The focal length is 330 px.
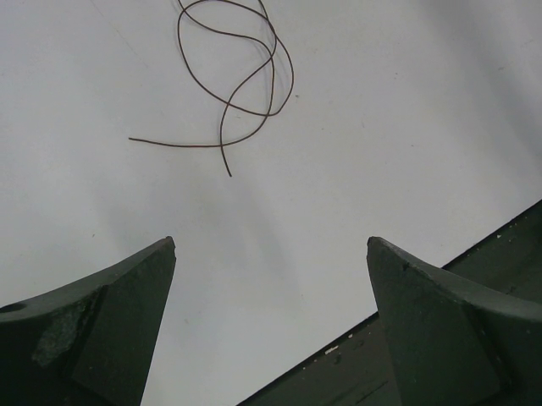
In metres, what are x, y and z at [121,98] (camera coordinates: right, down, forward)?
(-0.159, -0.112, 0.343)

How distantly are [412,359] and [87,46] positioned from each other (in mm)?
402

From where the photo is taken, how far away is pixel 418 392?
0.098 m

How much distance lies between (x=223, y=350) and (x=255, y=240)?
11.4 cm

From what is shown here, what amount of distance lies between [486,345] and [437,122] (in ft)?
1.253

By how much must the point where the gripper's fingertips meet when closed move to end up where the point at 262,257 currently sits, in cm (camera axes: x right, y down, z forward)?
(-1.0, 3.7, 19.6)

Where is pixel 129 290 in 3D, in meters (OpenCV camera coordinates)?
(-0.045, 0.026, 0.102)

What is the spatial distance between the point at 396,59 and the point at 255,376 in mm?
391

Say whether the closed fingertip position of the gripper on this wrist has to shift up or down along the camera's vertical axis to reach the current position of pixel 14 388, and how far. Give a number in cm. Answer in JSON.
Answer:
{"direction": "down", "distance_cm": 1.7}

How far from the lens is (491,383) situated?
68 mm

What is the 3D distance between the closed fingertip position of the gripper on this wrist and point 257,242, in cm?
19.9

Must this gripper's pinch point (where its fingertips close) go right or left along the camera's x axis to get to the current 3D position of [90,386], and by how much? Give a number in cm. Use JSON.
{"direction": "left", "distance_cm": 4.4}

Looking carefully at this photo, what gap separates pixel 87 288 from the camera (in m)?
0.089

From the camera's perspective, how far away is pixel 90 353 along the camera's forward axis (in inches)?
3.19

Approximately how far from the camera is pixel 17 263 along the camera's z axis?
0.311 metres

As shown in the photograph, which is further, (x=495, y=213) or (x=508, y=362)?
(x=495, y=213)

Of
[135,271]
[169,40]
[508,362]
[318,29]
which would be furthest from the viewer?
[318,29]

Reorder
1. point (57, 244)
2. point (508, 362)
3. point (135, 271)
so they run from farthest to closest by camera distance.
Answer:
point (57, 244)
point (135, 271)
point (508, 362)

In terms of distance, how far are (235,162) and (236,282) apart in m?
0.126

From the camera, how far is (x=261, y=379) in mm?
332

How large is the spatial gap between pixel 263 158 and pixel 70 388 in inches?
11.82

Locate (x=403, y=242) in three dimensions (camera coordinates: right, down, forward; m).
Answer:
(0.145, 0.041, 0.370)

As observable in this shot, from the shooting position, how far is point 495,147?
0.400 meters

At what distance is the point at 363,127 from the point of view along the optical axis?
1.242 ft

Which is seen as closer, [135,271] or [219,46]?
[135,271]

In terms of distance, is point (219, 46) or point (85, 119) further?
point (219, 46)

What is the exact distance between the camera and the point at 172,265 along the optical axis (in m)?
0.146
